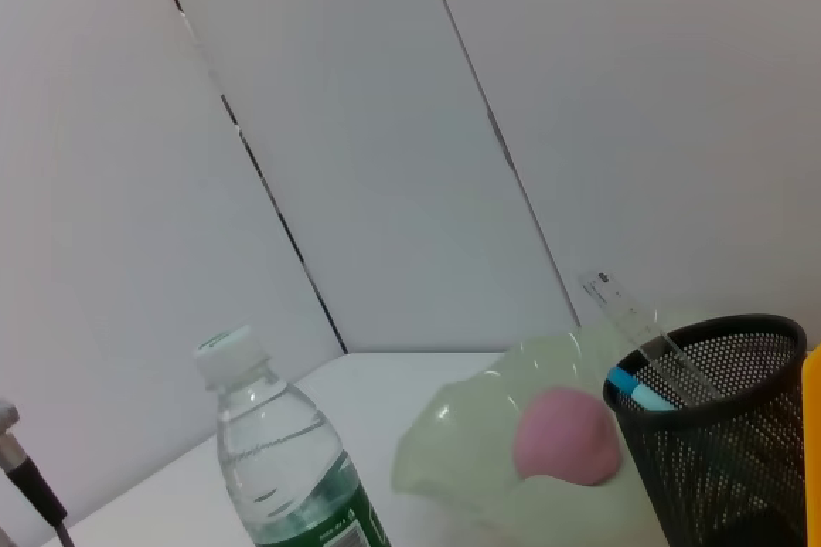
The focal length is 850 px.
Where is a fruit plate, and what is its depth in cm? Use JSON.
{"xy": [449, 449], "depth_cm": 54.4}
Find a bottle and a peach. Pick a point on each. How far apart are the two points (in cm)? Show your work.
Bottle: pixel (299, 488), depth ≈ 40.7 cm
Peach: pixel (566, 437), depth ≈ 48.9 cm
Offset across the image ≈ 13.8 cm
Depth offset = 48.9 − 40.7 = 8.2 cm
Distance = √(offset across the image² + depth offset²) = √(13.8² + 8.2²) = 16.1 cm
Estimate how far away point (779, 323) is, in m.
0.362
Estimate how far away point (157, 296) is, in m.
0.915
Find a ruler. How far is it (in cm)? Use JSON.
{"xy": [633, 316], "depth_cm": 38.0}
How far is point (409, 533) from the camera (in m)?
0.542
